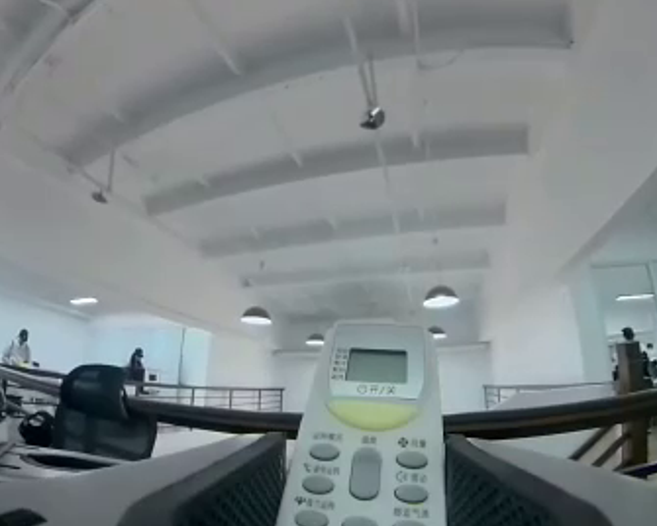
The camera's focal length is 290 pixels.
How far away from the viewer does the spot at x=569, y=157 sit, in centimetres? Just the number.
214.1
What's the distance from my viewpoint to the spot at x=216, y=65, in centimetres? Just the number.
246.9
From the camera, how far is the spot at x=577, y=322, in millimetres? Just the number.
2620
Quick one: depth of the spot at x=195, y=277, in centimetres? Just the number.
561.5
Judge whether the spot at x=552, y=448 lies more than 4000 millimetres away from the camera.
no
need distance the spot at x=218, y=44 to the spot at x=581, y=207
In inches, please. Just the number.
134.5
